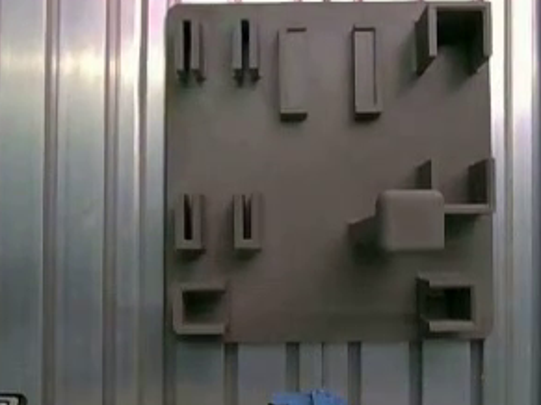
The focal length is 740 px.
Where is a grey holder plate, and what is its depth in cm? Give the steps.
Location: (331, 169)
Edges: (330, 4), (330, 340)
Span in pixels = 340 − 4 = 336 px
True span ≈ 21.4 cm
Depth = focal length × true span ÷ span in pixels = 740 × 21.4 ÷ 336 = 47.1 cm
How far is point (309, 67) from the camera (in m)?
0.466
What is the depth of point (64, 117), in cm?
47.8
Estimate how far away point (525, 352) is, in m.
0.476
